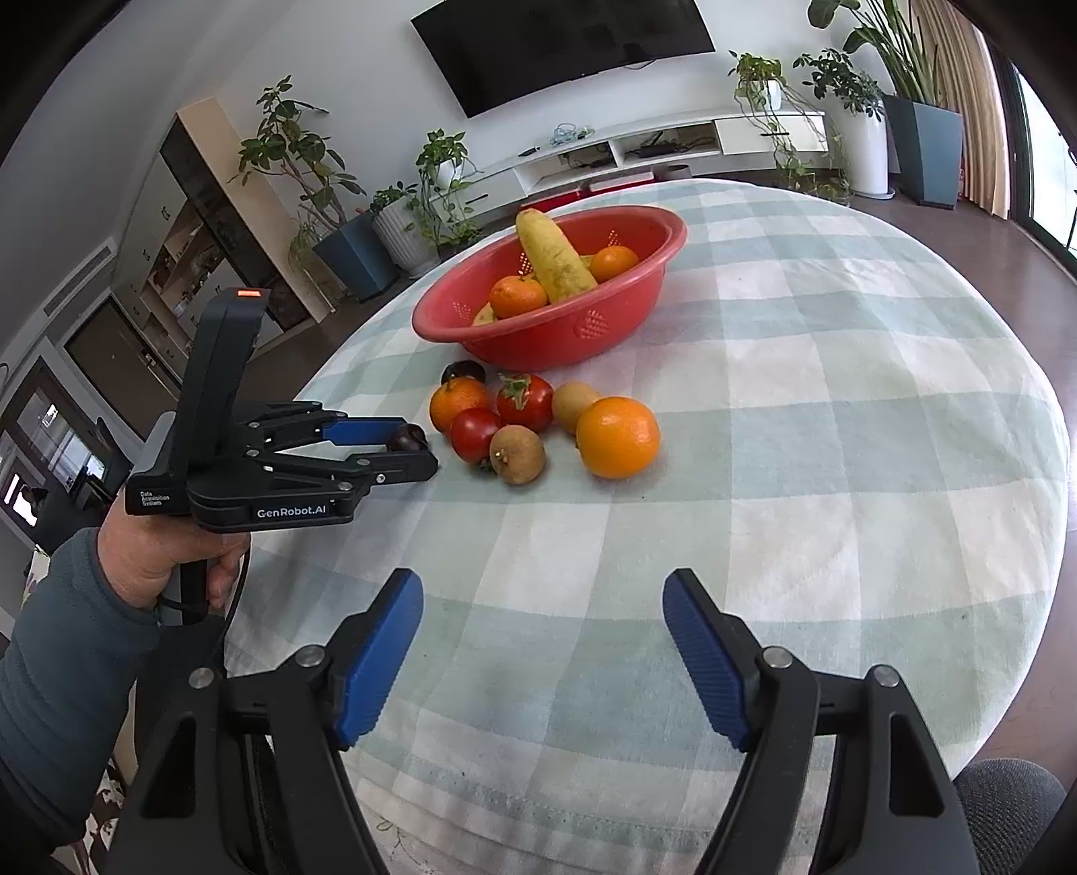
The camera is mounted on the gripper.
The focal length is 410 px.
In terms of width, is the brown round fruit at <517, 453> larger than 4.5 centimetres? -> No
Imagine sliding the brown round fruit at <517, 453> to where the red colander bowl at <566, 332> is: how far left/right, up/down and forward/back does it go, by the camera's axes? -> Right by 2.4 centimetres; up by 6.5 centimetres; forward by 2.0 centimetres
